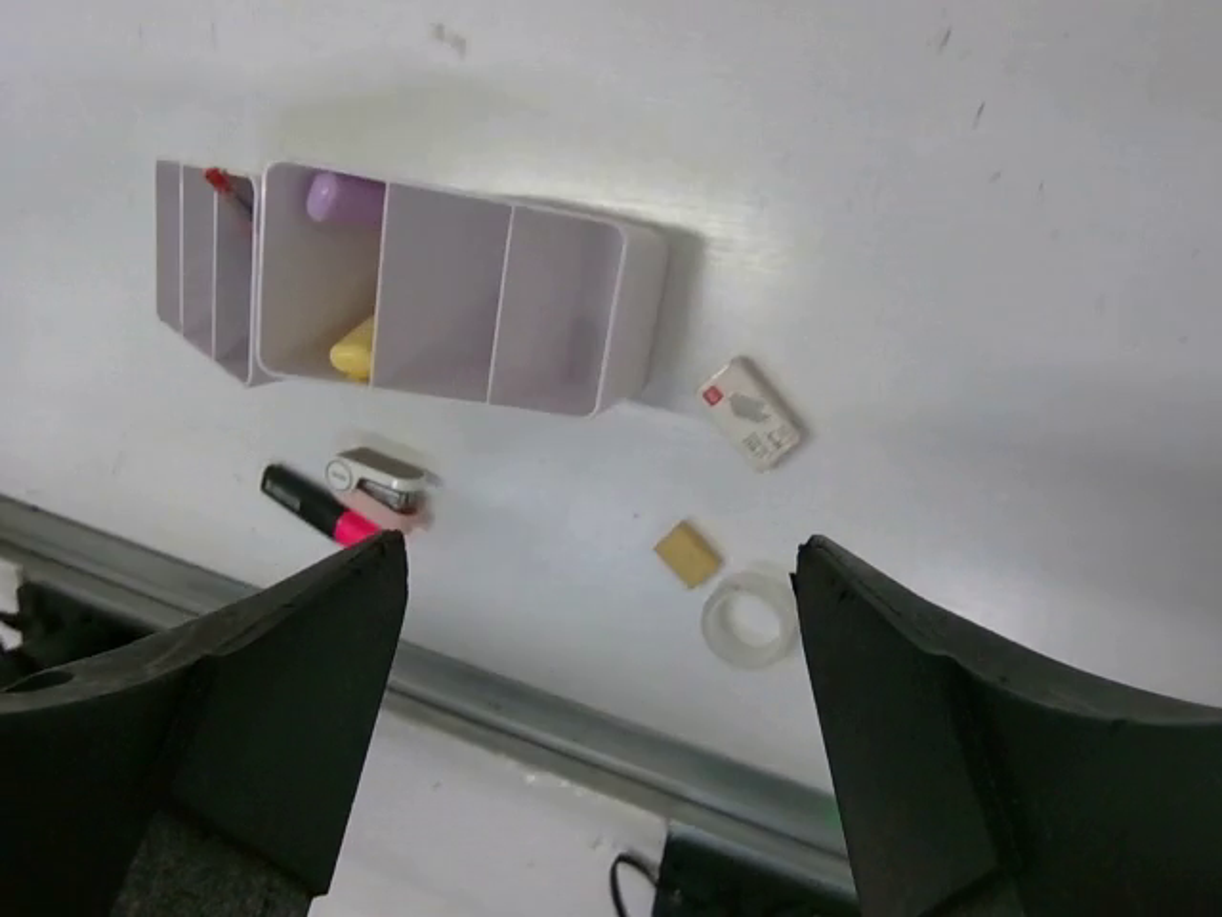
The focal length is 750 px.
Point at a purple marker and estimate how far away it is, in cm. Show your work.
Position in the image: (340, 199)
Edges: (308, 196), (383, 202)
Span in the image = √((383 - 308)² + (202 - 196)²) = 75 px
Physical span ≈ 3.1 cm
Distance from the camera = focal length · physical span / span in the image = 750 · 3.1 / 75 = 31.0 cm
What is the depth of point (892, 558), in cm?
39.5
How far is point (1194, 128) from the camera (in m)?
0.312
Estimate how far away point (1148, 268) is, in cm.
32.8
